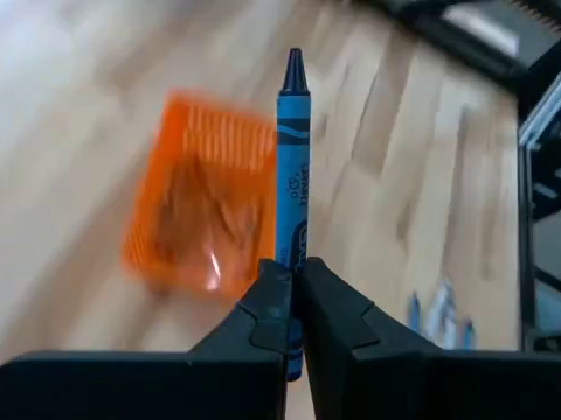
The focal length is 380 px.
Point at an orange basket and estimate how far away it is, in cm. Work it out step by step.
Position in the image: (201, 232)
Edge pixels: (189, 289), (234, 109)
Span in the image = sqrt((234 - 189)**2 + (289 - 109)**2) = 186 px
Real span ~ 14.9 cm
Depth = focal length * real span / span in the image = 380 * 14.9 / 186 = 30.4 cm
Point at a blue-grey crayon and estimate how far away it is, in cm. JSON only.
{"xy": [295, 99], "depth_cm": 9.2}
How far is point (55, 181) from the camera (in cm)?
29.7
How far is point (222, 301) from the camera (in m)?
0.29
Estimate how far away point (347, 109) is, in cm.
44.8
